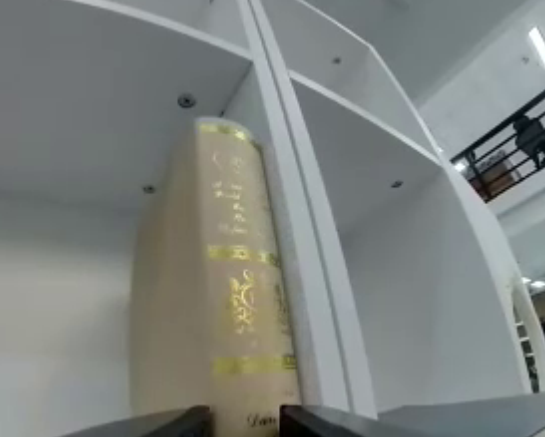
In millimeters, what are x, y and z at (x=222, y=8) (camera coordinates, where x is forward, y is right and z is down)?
(343, -57, -265)

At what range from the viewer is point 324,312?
0.133m

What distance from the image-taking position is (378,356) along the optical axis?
392mm

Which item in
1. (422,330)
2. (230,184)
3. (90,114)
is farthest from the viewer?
(422,330)

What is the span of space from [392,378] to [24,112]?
0.515m

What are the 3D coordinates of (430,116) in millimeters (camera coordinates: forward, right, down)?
(4217, 2326, -1538)

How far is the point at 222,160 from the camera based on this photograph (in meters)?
0.146

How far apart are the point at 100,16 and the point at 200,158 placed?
0.464 ft

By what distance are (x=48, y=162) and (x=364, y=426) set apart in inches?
13.51

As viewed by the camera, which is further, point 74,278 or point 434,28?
point 434,28

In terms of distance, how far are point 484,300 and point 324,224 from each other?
26.3 centimetres

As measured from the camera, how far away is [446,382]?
0.304 meters

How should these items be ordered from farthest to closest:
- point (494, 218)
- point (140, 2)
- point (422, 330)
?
point (494, 218) > point (140, 2) > point (422, 330)

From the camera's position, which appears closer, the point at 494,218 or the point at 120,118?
the point at 120,118

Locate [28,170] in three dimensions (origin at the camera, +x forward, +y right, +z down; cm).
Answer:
(26.5, -25.7, -5.9)

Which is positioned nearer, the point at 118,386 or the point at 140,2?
the point at 118,386

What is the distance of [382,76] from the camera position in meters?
0.501

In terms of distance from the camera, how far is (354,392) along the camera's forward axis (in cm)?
11.9

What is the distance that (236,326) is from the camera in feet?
0.372

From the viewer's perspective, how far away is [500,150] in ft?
11.496

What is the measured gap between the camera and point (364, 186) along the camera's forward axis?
0.395 m

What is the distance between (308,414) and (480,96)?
531.8cm

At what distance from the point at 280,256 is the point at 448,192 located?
0.318 m
